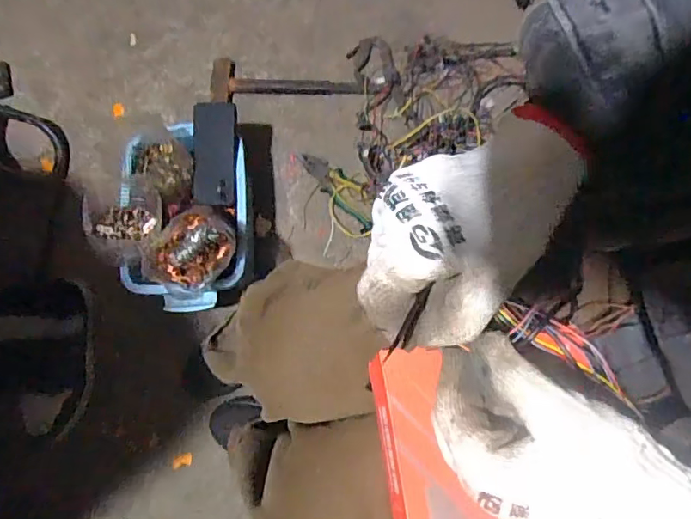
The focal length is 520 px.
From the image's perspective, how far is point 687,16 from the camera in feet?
0.86

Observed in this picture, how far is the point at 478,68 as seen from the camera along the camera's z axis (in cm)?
95.3

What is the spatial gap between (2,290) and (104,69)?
0.46 meters

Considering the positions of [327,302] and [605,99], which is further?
[327,302]

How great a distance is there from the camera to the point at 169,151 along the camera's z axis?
804 millimetres

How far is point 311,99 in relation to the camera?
3.139ft

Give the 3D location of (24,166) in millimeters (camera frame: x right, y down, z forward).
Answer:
(-575, -167, 929)

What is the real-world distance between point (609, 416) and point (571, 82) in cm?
17.0

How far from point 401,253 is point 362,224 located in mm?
659

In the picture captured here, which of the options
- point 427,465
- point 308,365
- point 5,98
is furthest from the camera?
point 5,98

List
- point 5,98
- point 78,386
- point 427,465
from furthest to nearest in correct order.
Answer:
1. point 5,98
2. point 78,386
3. point 427,465

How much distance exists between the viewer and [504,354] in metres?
0.27

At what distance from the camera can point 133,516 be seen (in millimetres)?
859

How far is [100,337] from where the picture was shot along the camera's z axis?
848 millimetres

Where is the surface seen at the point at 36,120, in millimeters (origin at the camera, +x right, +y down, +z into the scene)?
(-565, -254, 949)

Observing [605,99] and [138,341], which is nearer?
[605,99]

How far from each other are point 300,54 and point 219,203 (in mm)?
378

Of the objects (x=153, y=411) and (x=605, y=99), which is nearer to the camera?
(x=605, y=99)

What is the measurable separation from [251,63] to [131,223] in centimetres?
41.6

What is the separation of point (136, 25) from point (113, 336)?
0.61 meters

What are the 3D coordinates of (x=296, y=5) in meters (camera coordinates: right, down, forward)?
(-0.095, -0.498, 1.018)

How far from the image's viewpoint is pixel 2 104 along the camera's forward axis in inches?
37.65

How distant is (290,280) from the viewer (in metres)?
0.50
